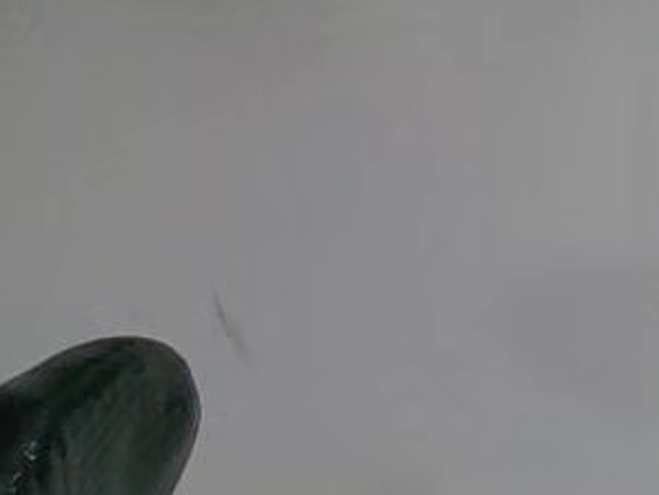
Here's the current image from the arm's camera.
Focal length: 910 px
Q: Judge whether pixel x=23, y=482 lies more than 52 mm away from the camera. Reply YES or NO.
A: YES
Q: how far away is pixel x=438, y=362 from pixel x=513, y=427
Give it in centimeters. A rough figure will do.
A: Approximately 3 cm.
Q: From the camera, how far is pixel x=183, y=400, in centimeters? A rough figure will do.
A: The camera is 10 cm from pixel x=183, y=400.
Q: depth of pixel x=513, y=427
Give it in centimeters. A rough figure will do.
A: About 21 cm.
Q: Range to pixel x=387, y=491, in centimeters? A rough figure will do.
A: About 20 cm.
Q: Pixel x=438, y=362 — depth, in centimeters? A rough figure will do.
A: I'd estimate 24 cm.
